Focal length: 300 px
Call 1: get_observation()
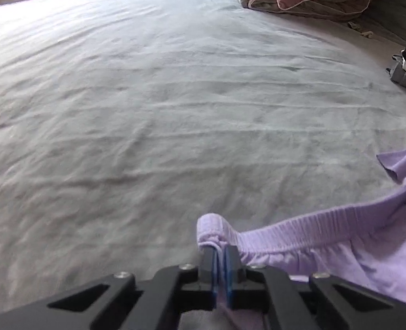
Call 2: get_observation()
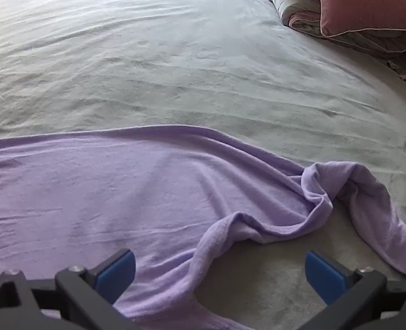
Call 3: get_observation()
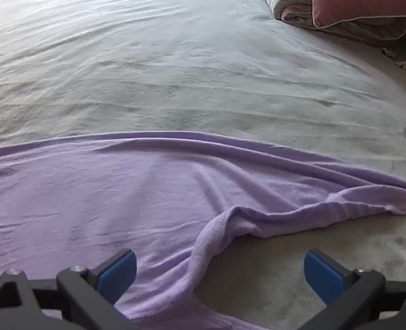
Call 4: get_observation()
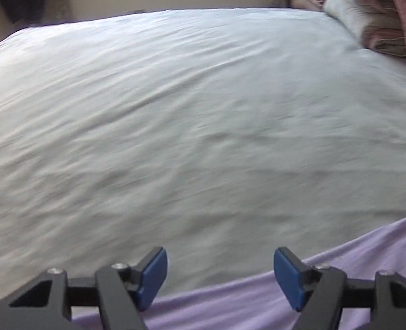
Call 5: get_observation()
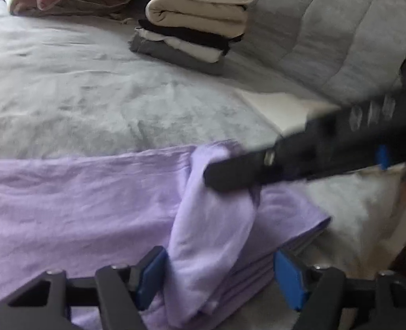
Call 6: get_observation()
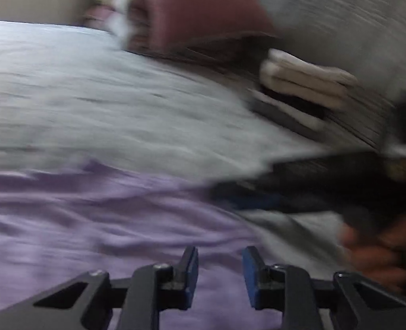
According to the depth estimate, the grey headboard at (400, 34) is 749 mm from the camera.
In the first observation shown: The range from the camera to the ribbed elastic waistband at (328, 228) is 178 mm.
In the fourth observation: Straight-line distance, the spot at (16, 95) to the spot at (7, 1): 1774 mm.
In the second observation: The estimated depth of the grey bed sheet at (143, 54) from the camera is 437 mm.
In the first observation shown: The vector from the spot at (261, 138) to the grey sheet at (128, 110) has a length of 148 mm.
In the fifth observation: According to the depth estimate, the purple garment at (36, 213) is 155 mm from the camera.
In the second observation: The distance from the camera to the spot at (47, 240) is 180 mm.
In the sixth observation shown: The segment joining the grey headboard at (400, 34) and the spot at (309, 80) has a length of 494 mm.
